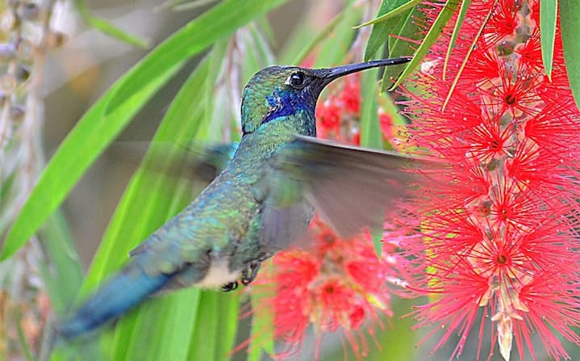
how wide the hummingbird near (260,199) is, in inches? I'd put it at 1.1 in.
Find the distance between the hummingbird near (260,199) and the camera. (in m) It's about 0.378 m away.
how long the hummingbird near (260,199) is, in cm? My estimate is 12.5 cm.
